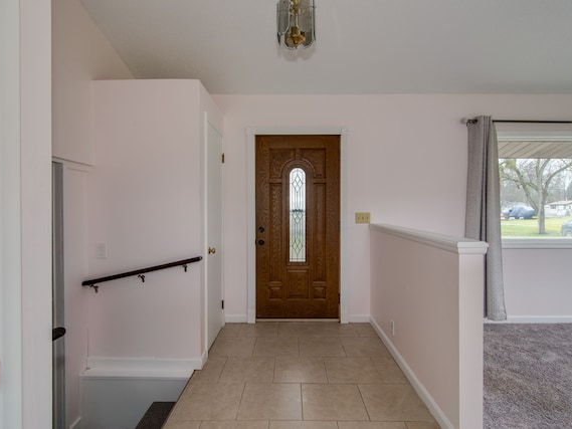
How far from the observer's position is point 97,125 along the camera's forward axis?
232 centimetres

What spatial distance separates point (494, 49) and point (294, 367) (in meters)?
3.27

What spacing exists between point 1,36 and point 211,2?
1840 mm

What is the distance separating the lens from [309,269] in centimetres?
324

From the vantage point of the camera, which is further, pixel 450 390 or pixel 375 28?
pixel 375 28

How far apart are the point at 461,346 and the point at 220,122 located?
2777mm

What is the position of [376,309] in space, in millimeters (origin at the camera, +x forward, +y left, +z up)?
(2994, -954, -1006)

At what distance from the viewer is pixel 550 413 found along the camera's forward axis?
1.81 meters

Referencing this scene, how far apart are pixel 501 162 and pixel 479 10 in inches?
68.6

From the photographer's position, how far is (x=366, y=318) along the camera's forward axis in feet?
10.5

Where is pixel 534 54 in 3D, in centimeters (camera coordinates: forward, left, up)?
(258, -227, 146)

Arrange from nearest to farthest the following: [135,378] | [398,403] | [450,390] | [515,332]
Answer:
1. [450,390]
2. [398,403]
3. [135,378]
4. [515,332]

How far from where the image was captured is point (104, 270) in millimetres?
2371

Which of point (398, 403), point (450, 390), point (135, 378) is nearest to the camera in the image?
point (450, 390)

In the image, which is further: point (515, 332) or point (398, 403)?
point (515, 332)

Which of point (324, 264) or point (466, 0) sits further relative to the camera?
point (324, 264)

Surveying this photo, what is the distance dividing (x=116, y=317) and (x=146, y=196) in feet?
3.40

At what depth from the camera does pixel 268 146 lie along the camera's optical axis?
3.19m

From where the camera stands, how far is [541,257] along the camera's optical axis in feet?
10.4

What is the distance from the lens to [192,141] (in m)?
2.33

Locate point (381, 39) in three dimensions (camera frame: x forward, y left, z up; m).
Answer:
(2.47, -0.83, 1.52)

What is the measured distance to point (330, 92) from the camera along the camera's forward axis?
312 cm

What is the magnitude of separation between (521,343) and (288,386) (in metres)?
2.30
